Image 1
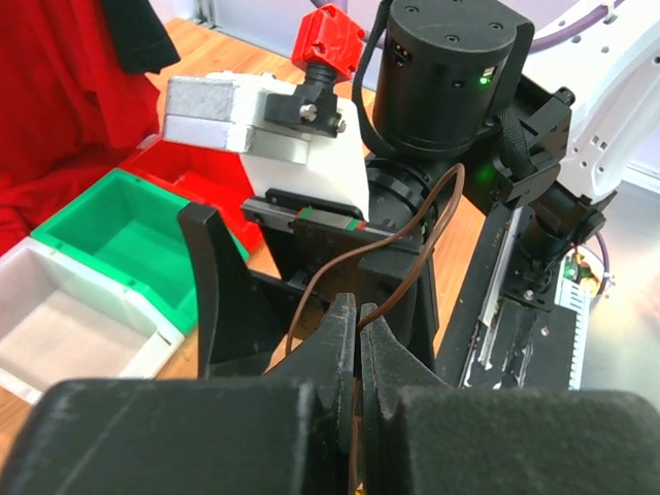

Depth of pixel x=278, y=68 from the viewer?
It's 84.0 centimeters away.
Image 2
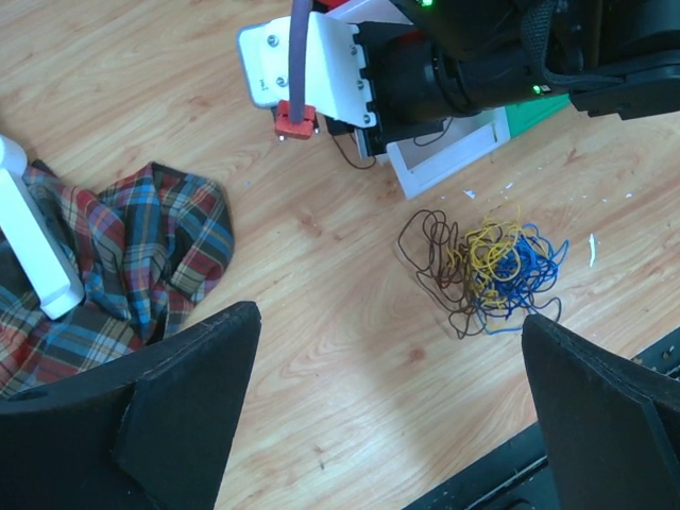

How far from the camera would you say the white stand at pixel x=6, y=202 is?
Looks like 46.8 centimeters.
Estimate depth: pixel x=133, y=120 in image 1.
About 45.1 centimeters from the camera.
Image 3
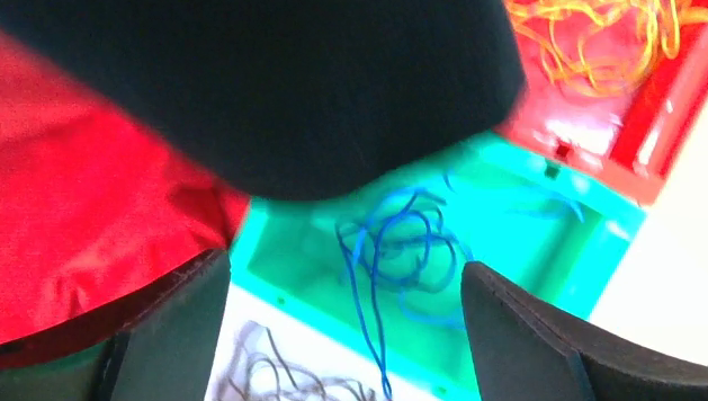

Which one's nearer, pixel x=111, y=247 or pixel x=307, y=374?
Pixel x=111, y=247 sits closer.
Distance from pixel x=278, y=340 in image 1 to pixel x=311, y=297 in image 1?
About 5.4 centimeters.
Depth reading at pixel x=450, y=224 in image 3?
It's roughly 29.8 centimeters from the lens.
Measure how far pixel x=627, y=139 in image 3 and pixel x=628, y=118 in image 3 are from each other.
About 1.5 centimeters apart.
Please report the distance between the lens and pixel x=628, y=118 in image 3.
Its depth is about 26.0 centimeters.
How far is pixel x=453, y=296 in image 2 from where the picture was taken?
About 45.2 centimeters.
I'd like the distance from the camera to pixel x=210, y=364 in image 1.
Around 21.6 centimeters.
